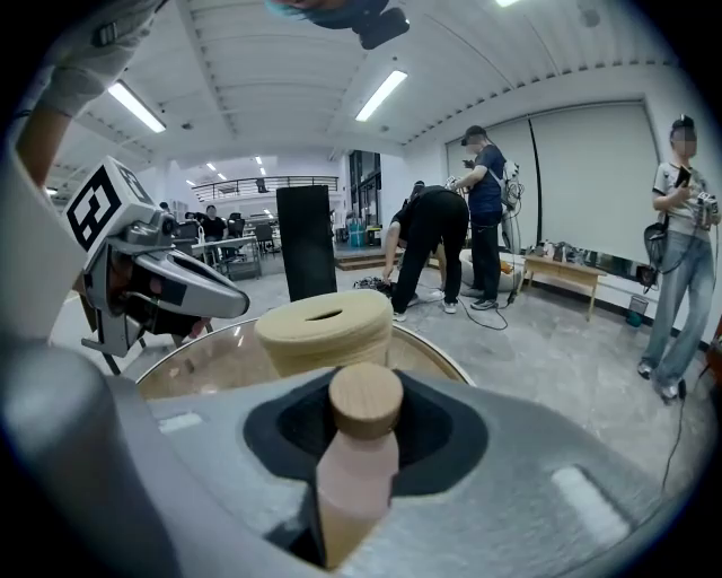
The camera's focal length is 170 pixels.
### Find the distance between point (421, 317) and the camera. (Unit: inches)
about 53.7 in

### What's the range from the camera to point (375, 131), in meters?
about 3.016 m

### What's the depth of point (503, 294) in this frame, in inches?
about 67.7 in

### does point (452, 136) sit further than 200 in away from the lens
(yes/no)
no

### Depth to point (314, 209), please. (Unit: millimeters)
about 1232 mm

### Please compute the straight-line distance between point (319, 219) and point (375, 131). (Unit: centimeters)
about 338.5 cm

